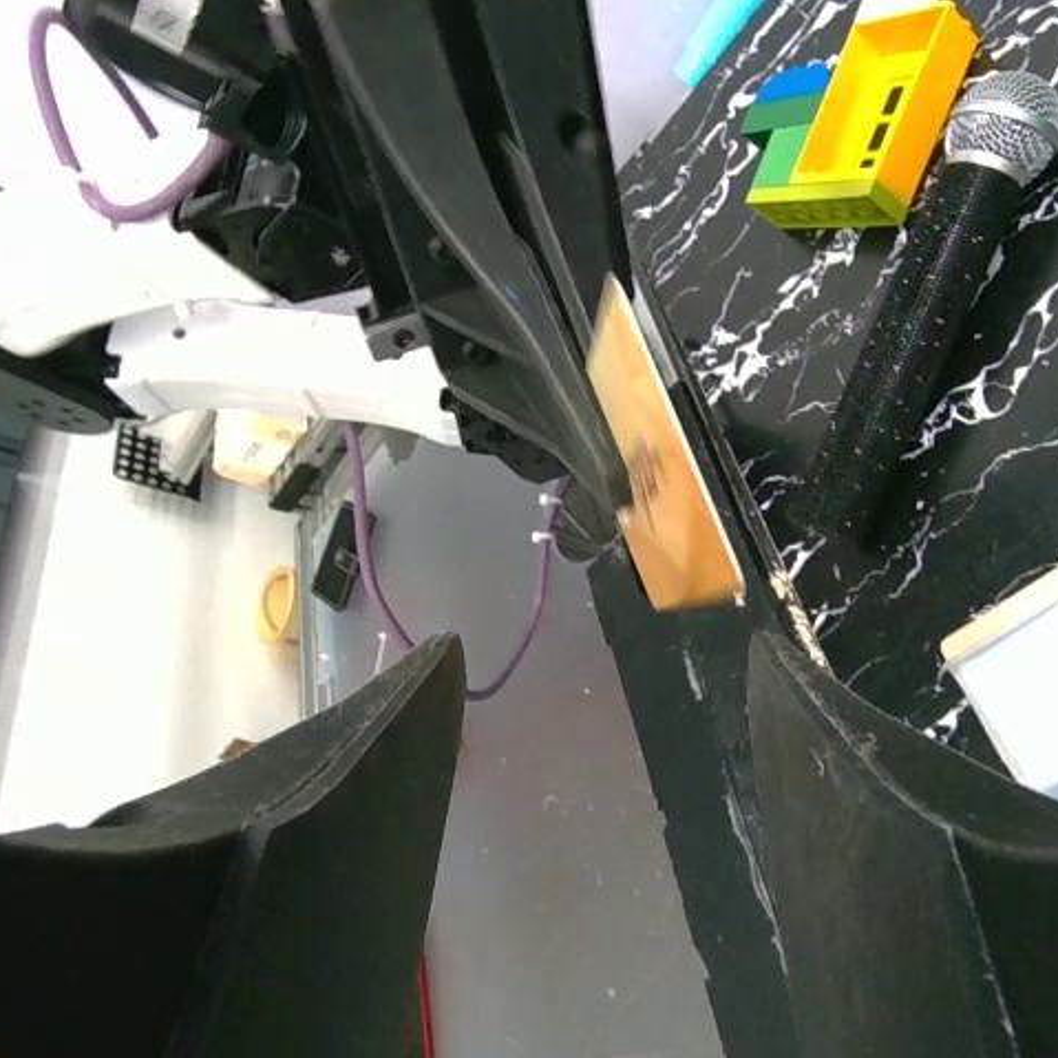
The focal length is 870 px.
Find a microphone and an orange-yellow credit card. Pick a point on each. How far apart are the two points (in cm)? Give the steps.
Microphone: at (1006, 120), depth ≈ 38.0 cm
Orange-yellow credit card: at (672, 529), depth ≈ 16.7 cm
Gap across the image ≈ 24.5 cm
Depth gap = 38.0 − 16.7 = 21.3 cm
Distance = √(gap across the image² + depth gap²) = √(24.5² + 21.3²) = 32.5 cm
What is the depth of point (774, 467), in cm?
49.7
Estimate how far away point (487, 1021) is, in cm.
56.5
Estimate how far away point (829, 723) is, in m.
0.099
